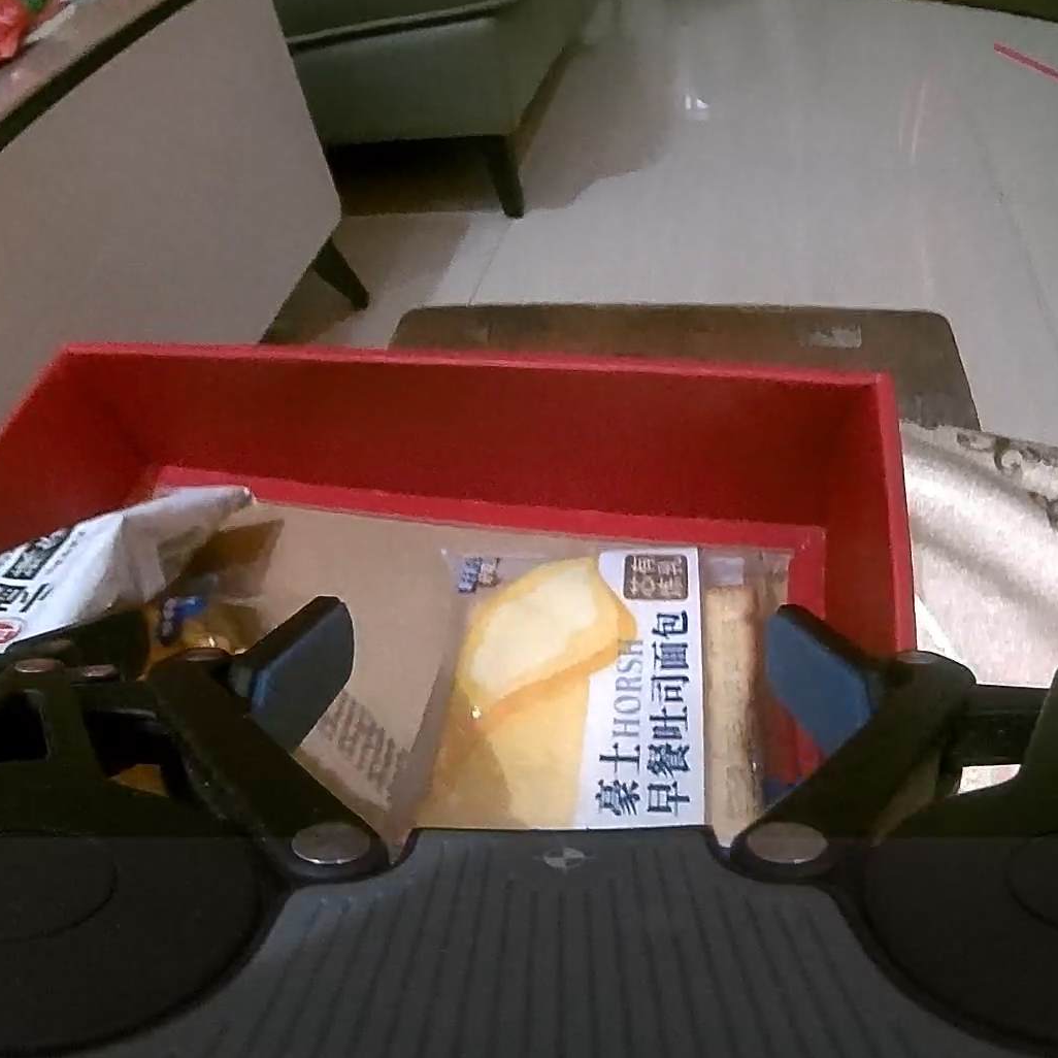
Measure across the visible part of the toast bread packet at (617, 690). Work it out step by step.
Actual size ~ 7.5 cm
Opposite edges: (450, 679), (755, 700)
Size in the image = sqrt((755 - 450)**2 + (700 - 679)**2) = 306 px
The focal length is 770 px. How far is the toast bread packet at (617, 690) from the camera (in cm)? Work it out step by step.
Depth = focal length * actual size / size in the image = 770 * 7.5 / 306 = 18.9 cm
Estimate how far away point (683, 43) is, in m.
1.176
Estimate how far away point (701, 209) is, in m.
0.832
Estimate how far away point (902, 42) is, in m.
1.132
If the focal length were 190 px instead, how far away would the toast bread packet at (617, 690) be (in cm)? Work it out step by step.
Depth = focal length * actual size / size in the image = 190 * 7.5 / 306 = 4.7 cm
